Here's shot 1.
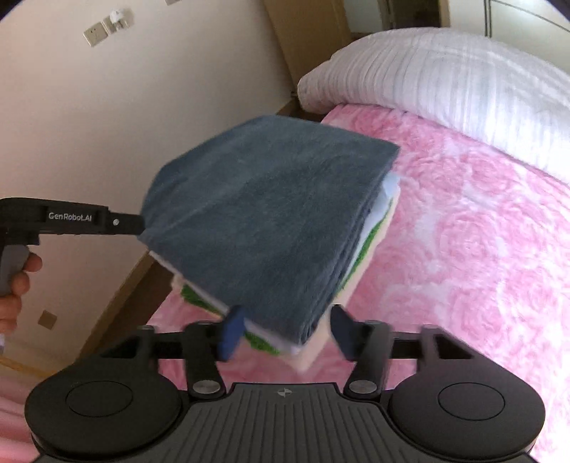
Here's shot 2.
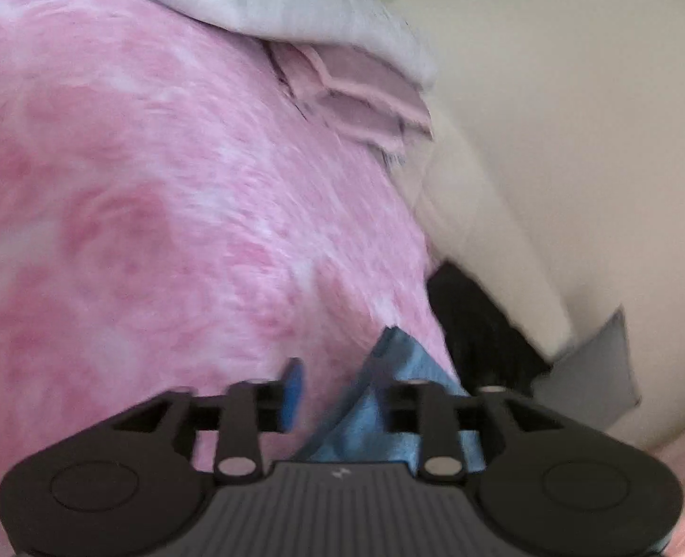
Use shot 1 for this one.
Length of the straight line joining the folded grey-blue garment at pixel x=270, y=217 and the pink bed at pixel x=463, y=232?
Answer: 11.3 in
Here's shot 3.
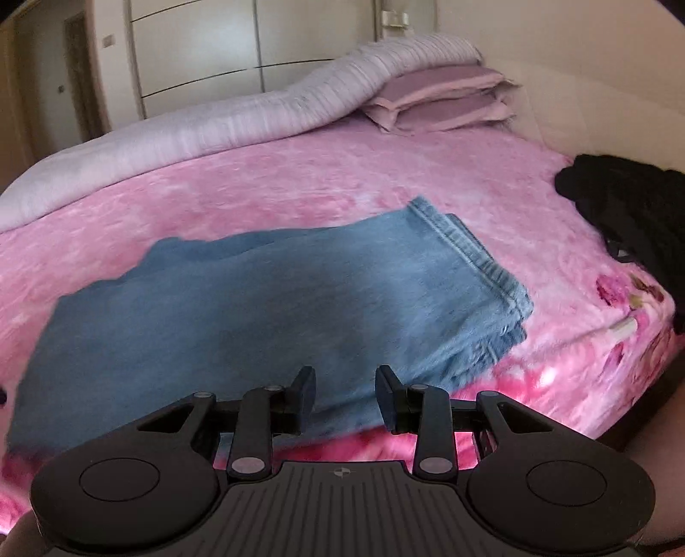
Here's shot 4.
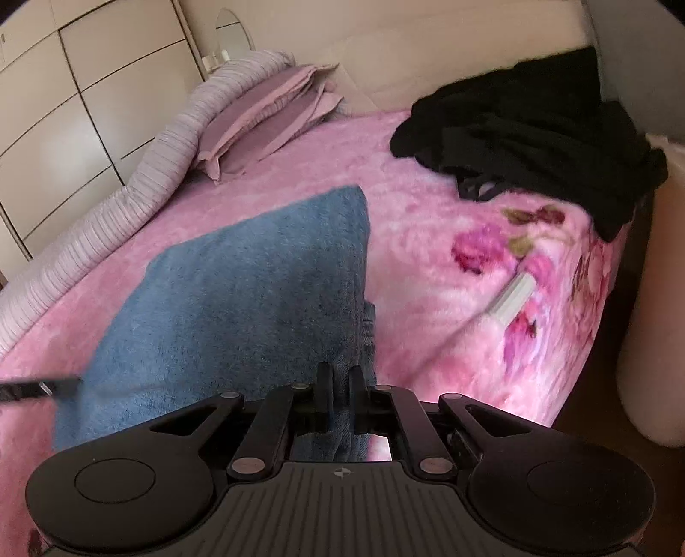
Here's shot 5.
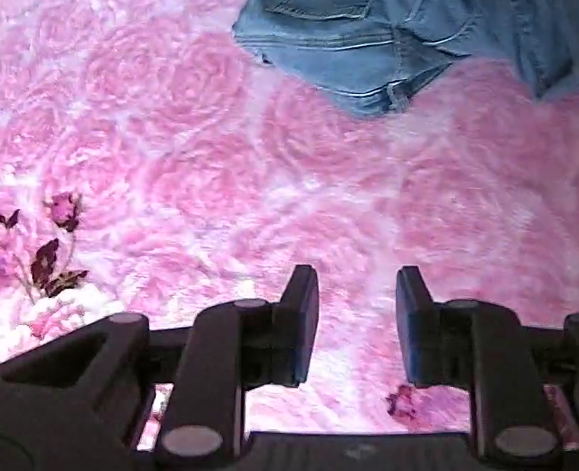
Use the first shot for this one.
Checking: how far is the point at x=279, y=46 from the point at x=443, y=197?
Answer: 52.3 in
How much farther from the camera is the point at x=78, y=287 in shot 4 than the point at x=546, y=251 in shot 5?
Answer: 6.0 in
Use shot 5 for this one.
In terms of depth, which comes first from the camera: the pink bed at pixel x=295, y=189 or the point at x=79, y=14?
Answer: The pink bed at pixel x=295, y=189
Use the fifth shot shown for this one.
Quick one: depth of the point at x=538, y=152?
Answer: 19.1 in
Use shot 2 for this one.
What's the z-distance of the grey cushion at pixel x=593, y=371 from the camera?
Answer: 28.3 in
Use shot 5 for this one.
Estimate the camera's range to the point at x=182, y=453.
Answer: 2.6 in
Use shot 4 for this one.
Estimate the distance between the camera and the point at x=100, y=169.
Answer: 55.8 in
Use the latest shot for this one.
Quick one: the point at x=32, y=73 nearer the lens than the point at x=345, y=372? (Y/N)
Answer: N
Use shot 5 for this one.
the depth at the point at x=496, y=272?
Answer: 17.9 in
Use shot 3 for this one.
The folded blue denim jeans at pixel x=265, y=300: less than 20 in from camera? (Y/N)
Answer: Y
